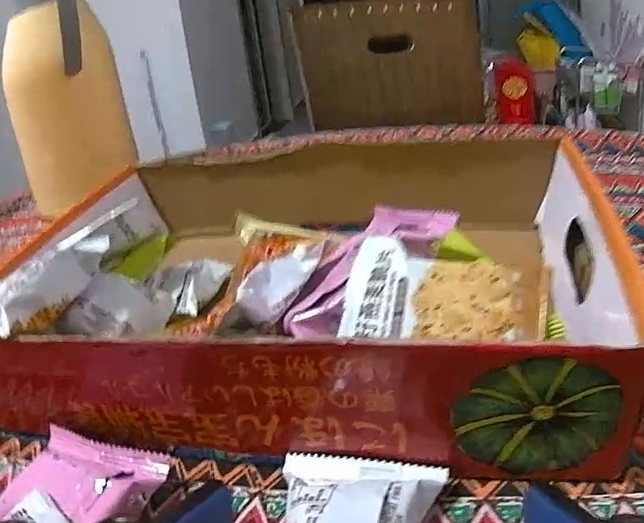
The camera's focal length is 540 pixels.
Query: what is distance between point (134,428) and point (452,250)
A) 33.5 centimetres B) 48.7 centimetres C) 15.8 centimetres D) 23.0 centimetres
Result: C
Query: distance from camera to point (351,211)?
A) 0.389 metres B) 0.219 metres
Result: A
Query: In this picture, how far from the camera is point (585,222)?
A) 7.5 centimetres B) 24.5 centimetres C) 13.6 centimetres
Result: B
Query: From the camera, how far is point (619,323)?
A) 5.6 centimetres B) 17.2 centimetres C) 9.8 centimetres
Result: B
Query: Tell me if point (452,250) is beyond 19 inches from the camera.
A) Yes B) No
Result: B
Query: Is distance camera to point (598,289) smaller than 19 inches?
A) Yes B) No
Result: A
